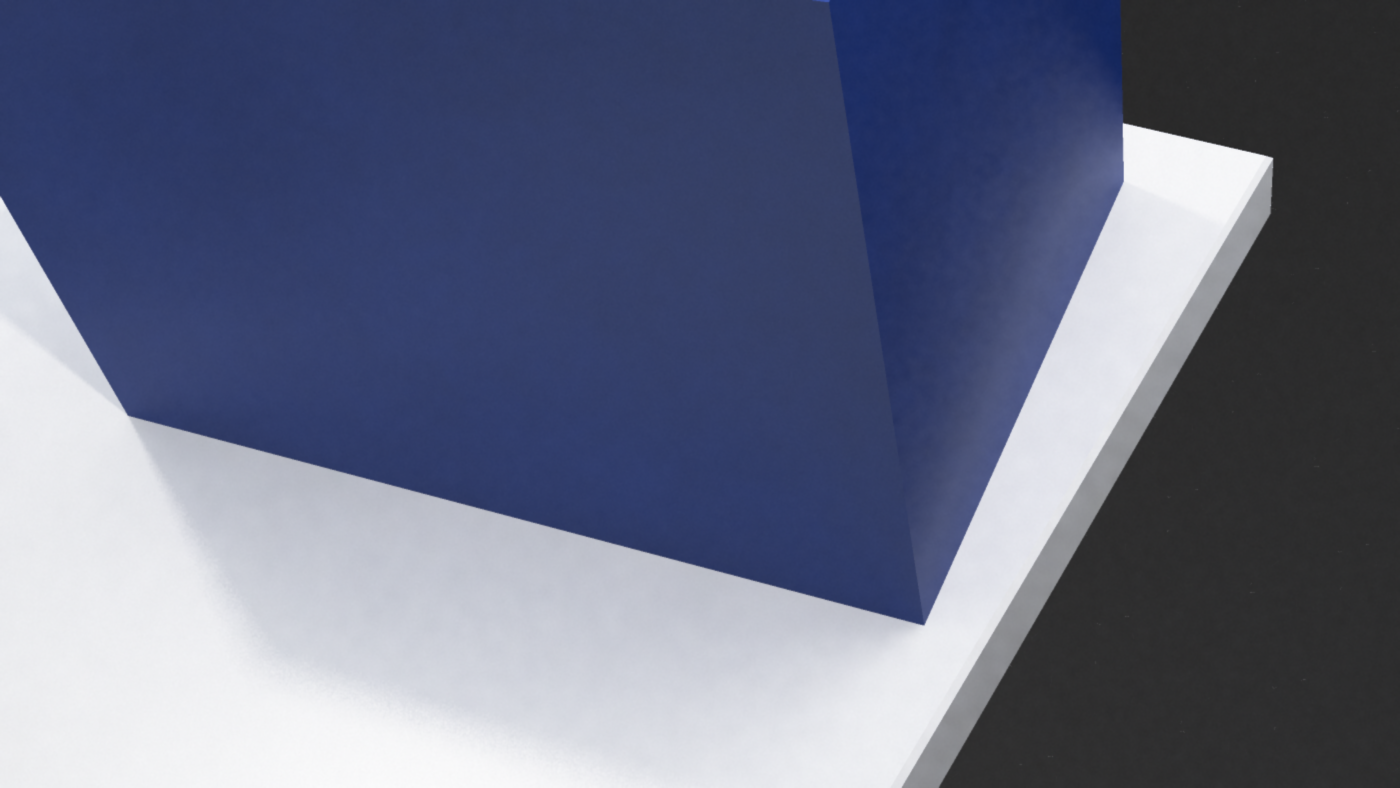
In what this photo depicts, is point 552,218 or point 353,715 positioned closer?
point 552,218

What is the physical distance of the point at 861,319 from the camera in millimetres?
467

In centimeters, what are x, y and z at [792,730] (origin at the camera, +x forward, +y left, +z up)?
(53.9, -2.6, -9.5)

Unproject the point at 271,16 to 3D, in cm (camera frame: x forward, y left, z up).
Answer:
(48.0, 10.7, 9.5)

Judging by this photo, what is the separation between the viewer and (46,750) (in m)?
0.581

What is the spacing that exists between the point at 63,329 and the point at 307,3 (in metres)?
0.293

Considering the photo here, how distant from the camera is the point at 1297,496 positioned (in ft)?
5.477

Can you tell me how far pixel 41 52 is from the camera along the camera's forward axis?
535 millimetres

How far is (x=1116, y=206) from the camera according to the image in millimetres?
661

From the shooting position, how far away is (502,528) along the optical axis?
609 mm

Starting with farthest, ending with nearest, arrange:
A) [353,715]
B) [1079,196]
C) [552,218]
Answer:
[1079,196] → [353,715] → [552,218]

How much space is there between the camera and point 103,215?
58.4 centimetres

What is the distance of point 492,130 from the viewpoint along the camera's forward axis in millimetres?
475

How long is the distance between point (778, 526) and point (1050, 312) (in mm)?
128

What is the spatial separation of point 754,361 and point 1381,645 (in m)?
1.204

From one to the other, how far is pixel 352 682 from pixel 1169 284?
293 millimetres

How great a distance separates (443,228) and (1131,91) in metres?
1.678

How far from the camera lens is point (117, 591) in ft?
2.035

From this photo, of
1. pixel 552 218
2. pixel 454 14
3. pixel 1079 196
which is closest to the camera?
pixel 454 14

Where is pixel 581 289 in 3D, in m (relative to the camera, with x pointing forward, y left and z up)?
(0.507, 0.031, 0.028)

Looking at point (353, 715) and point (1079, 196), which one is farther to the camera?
point (1079, 196)

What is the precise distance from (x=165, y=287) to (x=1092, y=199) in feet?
0.988

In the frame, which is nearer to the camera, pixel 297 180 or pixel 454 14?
pixel 454 14
